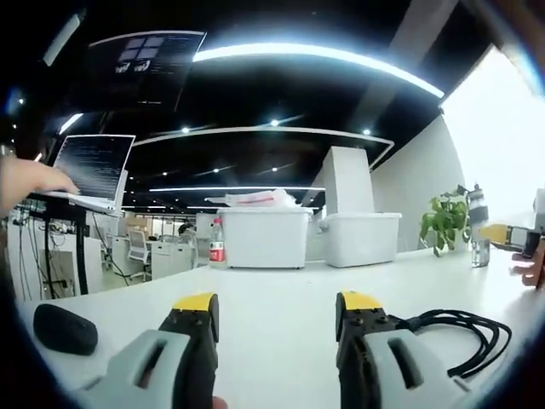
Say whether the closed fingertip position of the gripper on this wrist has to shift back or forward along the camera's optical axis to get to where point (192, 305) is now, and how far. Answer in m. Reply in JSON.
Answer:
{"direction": "back", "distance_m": 0.045}

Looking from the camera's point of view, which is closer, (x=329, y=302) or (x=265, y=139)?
(x=329, y=302)

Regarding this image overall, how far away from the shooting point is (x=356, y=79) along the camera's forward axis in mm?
1767

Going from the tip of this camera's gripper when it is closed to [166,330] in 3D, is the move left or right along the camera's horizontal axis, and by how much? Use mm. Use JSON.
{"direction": "left", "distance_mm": 46}

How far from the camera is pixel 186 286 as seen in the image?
0.376 metres

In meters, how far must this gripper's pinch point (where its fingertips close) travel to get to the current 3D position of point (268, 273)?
0.581

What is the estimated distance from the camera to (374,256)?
2.337 feet

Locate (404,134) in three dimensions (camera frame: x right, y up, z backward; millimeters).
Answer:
(2391, 1387, -2563)

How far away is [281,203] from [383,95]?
2.480m

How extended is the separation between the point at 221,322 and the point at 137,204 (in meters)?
6.846

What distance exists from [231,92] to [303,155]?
2099 millimetres

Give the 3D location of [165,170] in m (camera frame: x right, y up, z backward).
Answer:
(-3.077, 1.002, -4.130)

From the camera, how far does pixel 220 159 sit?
3901 mm

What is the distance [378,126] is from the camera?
2.589 meters

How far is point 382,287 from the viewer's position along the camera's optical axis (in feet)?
1.125

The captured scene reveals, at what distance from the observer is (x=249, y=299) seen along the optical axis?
0.331 m

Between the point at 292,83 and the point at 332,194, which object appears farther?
the point at 332,194

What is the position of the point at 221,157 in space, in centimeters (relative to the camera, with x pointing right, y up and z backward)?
(-127.4, 113.4, -379.6)

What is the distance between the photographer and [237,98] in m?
2.276

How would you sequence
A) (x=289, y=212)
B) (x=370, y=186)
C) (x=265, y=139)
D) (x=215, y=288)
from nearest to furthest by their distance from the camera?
(x=215, y=288)
(x=289, y=212)
(x=370, y=186)
(x=265, y=139)

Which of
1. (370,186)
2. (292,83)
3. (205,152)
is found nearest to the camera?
(292,83)

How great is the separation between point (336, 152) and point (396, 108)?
1377mm

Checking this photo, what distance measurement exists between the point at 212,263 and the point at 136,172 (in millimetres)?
5304

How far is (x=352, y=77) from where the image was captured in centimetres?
174.7

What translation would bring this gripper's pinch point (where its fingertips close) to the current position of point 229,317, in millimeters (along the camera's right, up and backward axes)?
(-73, -119, -109)

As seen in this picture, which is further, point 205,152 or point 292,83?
point 205,152

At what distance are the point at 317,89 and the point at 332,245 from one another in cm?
225.5
